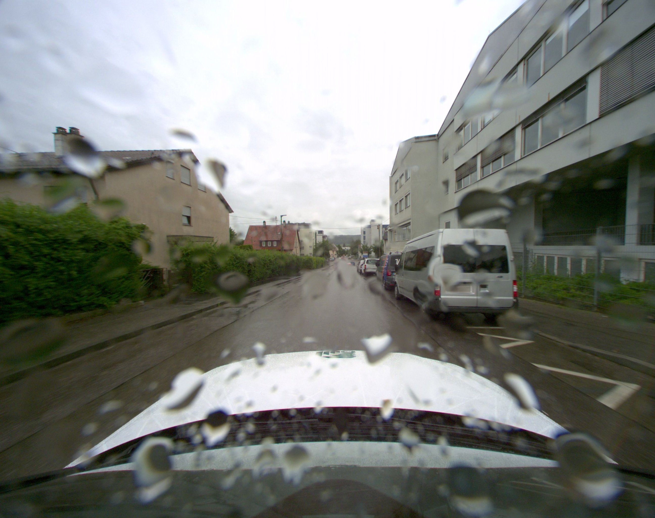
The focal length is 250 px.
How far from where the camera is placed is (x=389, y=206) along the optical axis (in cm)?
4067

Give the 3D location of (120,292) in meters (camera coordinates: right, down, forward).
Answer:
(-6.15, 0.99, 7.12)

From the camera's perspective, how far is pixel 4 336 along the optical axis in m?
4.57

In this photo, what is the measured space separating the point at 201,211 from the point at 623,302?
2109cm

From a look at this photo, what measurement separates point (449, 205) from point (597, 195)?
387 inches

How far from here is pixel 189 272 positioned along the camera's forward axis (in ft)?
35.1

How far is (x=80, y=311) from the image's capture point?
6.07m

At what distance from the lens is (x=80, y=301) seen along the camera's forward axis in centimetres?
602

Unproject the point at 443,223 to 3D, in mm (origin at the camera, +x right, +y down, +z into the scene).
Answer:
(11774, -3538, 26006)

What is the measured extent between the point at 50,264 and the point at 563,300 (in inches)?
520

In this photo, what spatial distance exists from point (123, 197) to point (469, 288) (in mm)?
14826

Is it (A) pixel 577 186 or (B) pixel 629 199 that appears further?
(A) pixel 577 186

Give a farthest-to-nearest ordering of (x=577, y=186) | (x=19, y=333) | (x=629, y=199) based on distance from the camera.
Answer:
1. (x=577, y=186)
2. (x=629, y=199)
3. (x=19, y=333)

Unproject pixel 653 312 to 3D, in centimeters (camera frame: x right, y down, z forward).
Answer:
(704, 118, 537)

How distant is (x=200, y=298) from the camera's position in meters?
11.0

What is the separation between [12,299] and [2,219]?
1.53m

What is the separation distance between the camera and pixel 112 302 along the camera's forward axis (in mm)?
6743

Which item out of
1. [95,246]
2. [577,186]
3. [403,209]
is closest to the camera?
[95,246]

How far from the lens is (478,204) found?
21.0 m

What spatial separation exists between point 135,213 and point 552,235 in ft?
77.3

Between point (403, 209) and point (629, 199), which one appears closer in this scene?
point (629, 199)

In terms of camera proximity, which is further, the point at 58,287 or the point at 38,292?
the point at 58,287

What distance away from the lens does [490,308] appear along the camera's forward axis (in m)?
5.60
